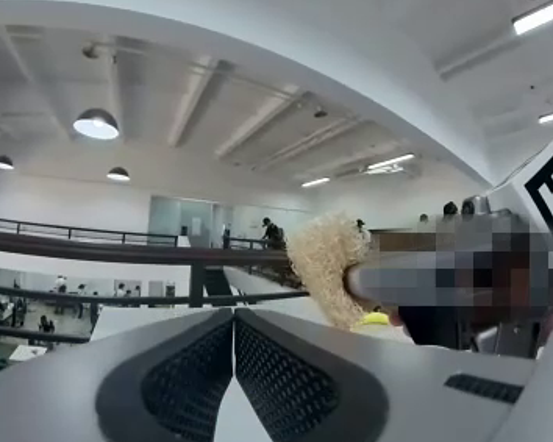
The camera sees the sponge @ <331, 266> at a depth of 0.6 feet.
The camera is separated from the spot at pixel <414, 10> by 6.9 feet.
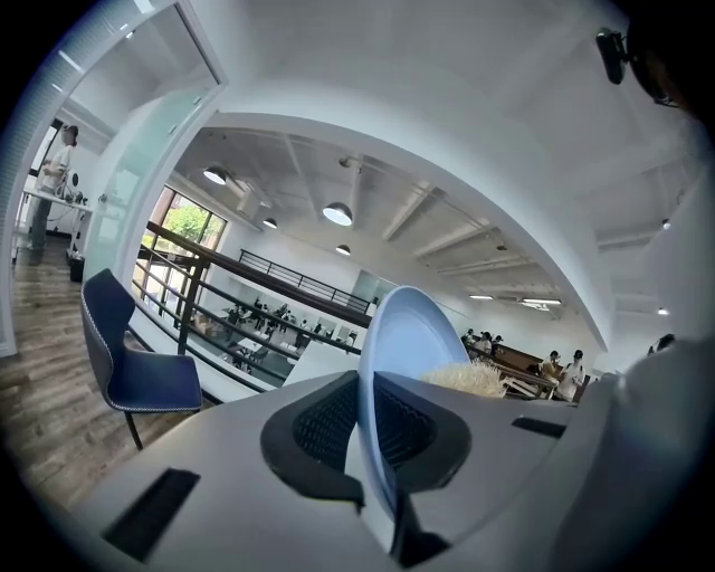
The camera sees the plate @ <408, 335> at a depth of 0.6 feet.
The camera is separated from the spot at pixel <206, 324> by 17.4 feet.
